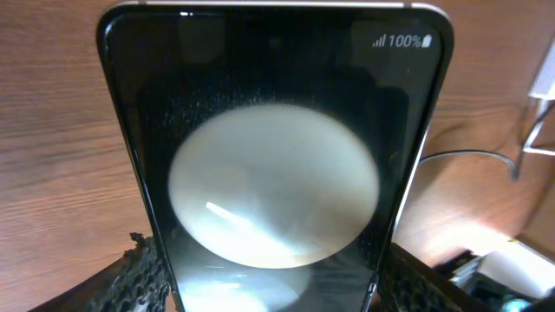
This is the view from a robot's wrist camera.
Where along the depth axis is the spot at pixel column 134, row 34, counting from the camera?
(A) 57 mm (B) 90 mm (C) 143 mm
A
Camera distance of the spot at pixel column 361, row 126?
(A) 67 mm (B) 98 mm (C) 143 mm (D) 209 mm
A
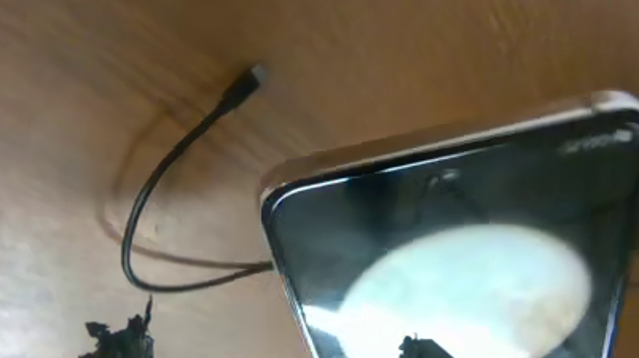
Where along the depth axis is the spot at pixel column 11, row 266, counting from the camera?
(A) 260 mm (B) 145 mm
A
Camera distance of the spot at pixel column 552, row 2?
(A) 842 mm (B) 243 mm (C) 367 mm (D) 556 mm
C
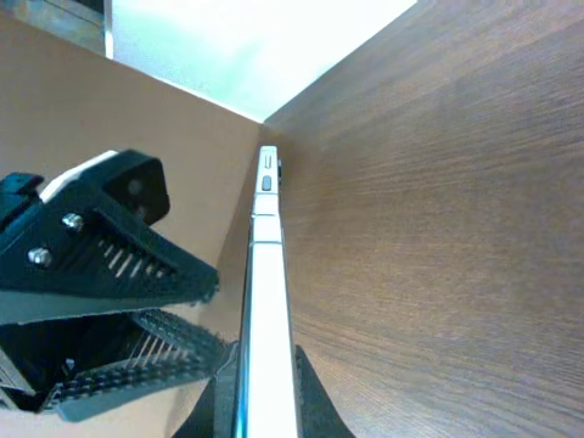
Where along the depth axis is the spot at pixel column 15, row 354, counting from the camera?
(A) 152 mm (B) 81 mm (C) 43 mm
A
Camera distance of the spot at pixel column 430, row 377?
(A) 522 mm (B) 83 mm (C) 283 mm (D) 153 mm
C
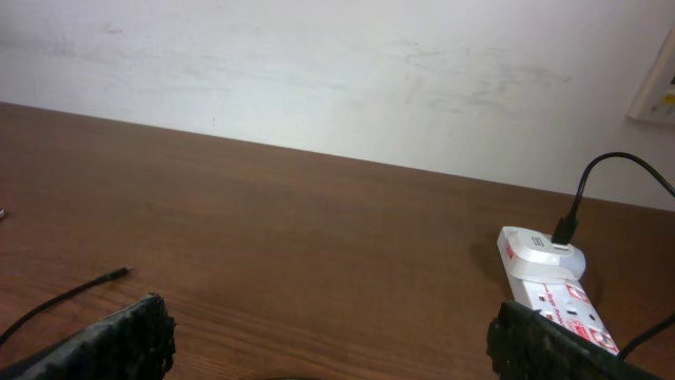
Where along the depth axis is the spot at pixel column 294, row 283, counting from the camera?
(A) 506 mm (B) 743 mm (C) 344 mm (D) 1091 mm
C
Camera distance of the spot at pixel column 139, row 298?
(A) 309 mm (B) 135 mm (C) 204 mm
A
